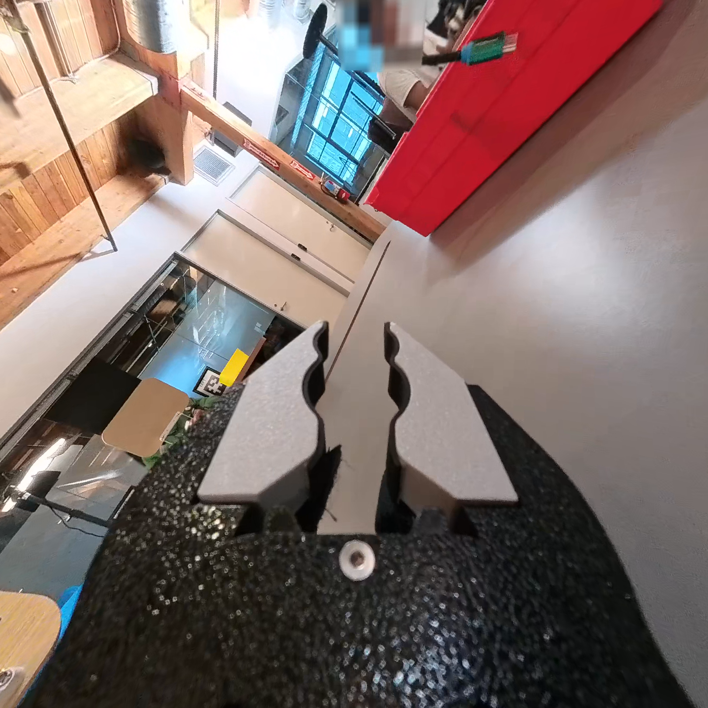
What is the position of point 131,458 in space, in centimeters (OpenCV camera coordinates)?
(-235.1, 110.7, 313.3)

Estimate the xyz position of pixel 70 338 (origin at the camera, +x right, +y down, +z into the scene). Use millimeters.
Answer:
(-3005, -166, 3150)

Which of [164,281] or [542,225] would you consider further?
[164,281]

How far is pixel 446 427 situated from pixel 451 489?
1.8cm

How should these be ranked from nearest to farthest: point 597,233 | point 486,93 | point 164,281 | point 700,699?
point 700,699
point 597,233
point 486,93
point 164,281

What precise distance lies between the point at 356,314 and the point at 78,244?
14.108ft

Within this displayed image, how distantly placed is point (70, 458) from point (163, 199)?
393.1cm

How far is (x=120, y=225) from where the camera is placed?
3673mm

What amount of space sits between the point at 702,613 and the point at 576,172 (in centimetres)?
24.4

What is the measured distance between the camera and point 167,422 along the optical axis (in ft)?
4.87

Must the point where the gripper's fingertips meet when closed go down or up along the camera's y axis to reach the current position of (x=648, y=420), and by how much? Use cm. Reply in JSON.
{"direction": "down", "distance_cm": 3.8}

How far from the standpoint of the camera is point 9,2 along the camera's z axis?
63.04 inches

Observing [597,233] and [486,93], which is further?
[486,93]

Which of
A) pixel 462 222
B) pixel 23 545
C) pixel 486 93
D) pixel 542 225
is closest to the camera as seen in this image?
pixel 542 225

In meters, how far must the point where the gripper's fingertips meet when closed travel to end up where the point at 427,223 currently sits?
0.32

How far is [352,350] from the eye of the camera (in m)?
0.48

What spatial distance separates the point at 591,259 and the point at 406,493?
0.538 feet

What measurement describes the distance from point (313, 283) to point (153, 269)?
214.0 cm

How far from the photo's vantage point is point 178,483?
6.5 cm

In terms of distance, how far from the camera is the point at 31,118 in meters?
2.38

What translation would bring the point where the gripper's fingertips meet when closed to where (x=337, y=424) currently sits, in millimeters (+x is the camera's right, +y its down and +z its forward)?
(-20, 101, 206)

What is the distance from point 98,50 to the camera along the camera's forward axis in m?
2.72

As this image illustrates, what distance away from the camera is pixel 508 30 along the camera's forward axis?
9.76 inches

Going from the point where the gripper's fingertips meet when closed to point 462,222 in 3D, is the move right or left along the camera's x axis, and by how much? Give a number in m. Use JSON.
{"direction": "right", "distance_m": 0.127}

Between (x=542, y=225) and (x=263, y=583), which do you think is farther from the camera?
(x=542, y=225)

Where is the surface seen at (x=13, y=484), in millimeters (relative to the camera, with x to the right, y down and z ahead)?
(-1297, 498, 1132)

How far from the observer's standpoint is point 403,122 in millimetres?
1881
